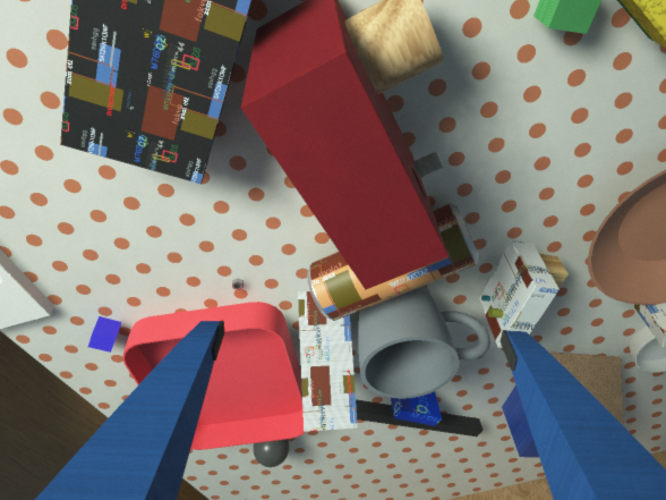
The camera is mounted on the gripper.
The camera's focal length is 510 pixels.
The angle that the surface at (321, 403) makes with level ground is 53 deg.
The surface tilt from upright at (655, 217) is 90 deg.
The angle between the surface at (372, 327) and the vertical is 4 deg.
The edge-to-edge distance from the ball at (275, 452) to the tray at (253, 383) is 0.9 centimetres.
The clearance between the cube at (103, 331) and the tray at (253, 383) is 1.0 centimetres.
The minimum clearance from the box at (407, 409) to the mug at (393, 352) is 8.3 centimetres.
